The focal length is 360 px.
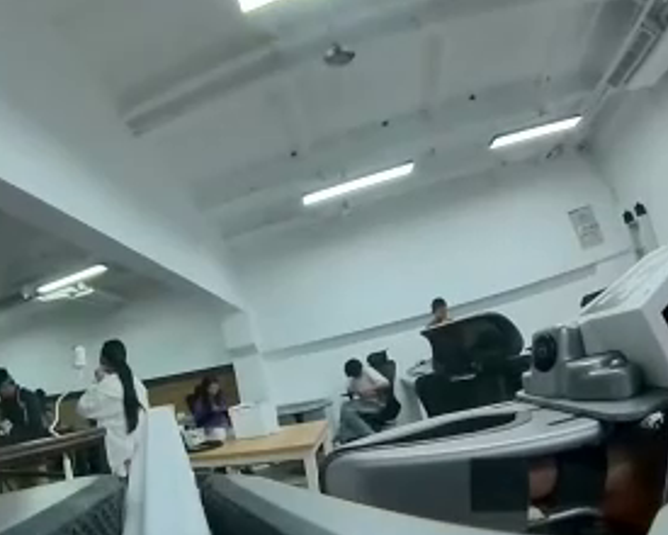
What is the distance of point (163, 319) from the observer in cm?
526.8

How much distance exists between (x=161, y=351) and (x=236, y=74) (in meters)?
4.149

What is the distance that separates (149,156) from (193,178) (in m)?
1.042

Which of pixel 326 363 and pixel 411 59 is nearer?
pixel 411 59

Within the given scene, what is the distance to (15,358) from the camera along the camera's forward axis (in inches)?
184.34

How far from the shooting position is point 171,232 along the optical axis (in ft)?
10.656

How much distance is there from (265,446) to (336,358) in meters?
3.620

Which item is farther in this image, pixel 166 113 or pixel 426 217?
pixel 426 217

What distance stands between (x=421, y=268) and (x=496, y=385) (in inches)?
181.15

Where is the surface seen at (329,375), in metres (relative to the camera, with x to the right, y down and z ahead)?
(-0.017, 1.581, 5.501)

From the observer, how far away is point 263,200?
4.857 metres

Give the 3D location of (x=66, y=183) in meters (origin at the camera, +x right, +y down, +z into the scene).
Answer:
(-1.463, -0.533, 1.695)

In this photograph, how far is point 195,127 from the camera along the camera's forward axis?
3.410 meters

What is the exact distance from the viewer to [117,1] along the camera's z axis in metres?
1.979

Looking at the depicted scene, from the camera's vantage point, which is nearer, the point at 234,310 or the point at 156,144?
the point at 156,144

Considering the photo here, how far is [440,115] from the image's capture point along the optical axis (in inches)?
189.86

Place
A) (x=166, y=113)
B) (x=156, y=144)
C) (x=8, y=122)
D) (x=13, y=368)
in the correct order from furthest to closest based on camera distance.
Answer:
1. (x=13, y=368)
2. (x=156, y=144)
3. (x=166, y=113)
4. (x=8, y=122)

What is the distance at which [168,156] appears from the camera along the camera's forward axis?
364.0cm

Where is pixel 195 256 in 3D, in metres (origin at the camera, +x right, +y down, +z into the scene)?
(-1.464, -0.137, 3.815)

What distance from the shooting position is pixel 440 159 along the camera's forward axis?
5.627 metres

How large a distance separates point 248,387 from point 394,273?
2.734 meters

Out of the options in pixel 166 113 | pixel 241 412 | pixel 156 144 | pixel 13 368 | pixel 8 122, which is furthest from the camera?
pixel 13 368

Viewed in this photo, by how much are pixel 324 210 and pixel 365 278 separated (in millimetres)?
1159
